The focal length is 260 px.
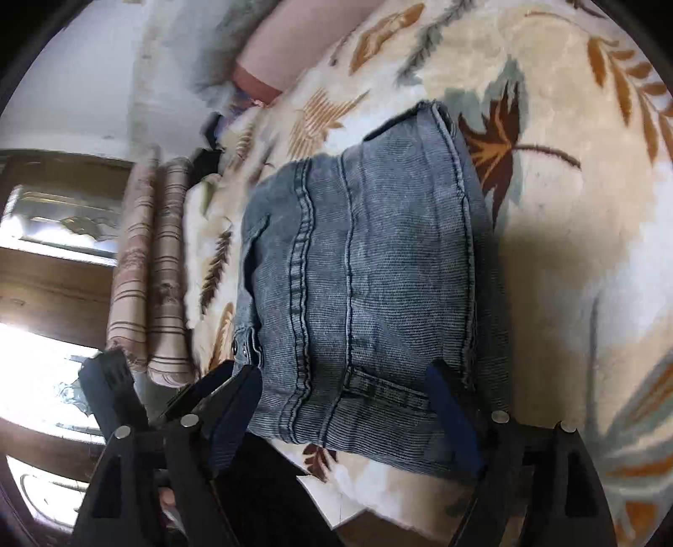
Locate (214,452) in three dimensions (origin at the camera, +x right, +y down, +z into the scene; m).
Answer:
(-0.037, 0.047, 0.061)

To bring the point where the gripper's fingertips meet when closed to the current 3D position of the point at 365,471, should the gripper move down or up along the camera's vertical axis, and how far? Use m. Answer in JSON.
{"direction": "down", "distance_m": 0.081}

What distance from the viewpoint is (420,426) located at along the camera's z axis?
102mm

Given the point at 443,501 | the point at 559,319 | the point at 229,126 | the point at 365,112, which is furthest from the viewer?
the point at 229,126

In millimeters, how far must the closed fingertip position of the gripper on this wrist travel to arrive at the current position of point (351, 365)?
7

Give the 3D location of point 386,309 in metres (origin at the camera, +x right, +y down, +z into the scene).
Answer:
(0.023, 0.007, 0.125)

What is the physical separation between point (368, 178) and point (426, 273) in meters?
0.07

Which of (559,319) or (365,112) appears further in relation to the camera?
(365,112)

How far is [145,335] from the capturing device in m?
0.50

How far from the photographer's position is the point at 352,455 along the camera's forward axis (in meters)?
0.15

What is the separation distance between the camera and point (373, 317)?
13.0 cm

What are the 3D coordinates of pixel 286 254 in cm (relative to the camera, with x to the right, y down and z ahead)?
(-3.5, -2.8, 16.9)

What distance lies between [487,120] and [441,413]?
157mm

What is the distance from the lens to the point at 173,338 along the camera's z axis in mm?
543

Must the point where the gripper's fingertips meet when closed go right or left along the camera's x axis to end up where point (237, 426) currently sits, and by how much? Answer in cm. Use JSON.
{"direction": "left", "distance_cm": 3.8}

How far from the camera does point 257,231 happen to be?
7.72 inches

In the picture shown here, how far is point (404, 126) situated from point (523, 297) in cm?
11.3

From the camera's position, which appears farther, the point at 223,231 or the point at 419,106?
the point at 223,231

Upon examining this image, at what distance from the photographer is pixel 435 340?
10.7cm

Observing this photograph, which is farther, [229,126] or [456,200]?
[229,126]

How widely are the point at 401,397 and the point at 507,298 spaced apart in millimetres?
67

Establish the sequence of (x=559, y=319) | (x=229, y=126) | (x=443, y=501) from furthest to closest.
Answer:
(x=229, y=126)
(x=443, y=501)
(x=559, y=319)

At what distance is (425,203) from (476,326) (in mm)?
63

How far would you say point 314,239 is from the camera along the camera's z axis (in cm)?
16.0

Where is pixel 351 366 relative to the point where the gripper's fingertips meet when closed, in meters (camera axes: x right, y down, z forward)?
(0.005, 0.001, 0.005)

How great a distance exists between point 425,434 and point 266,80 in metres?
0.74

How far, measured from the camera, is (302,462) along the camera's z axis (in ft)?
0.67
